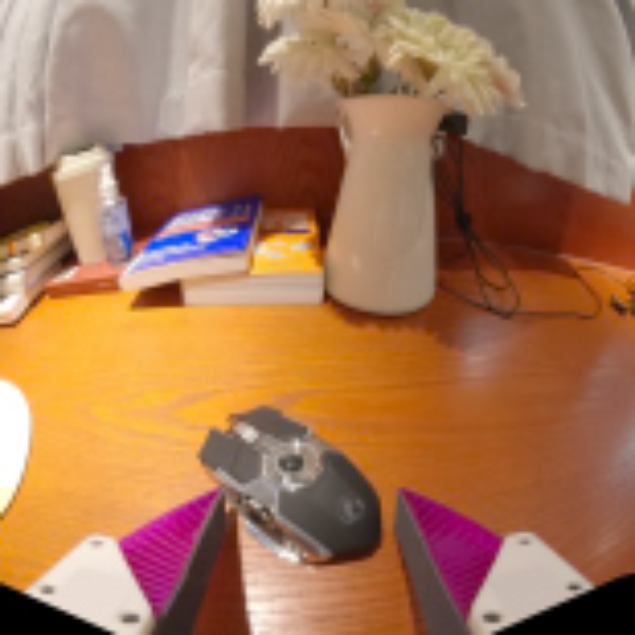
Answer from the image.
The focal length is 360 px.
closer: the surface at (505, 460) or the surface at (608, 378) = The surface at (505, 460).
the surface at (444, 464) depth (from camera) = 8.7in.
the surface at (522, 153) depth from viewpoint = 14.2in.
depth order the surface at (223, 464) vs the surface at (165, 260) - farther = The surface at (165, 260).
depth of the surface at (358, 350) = 12.7in.
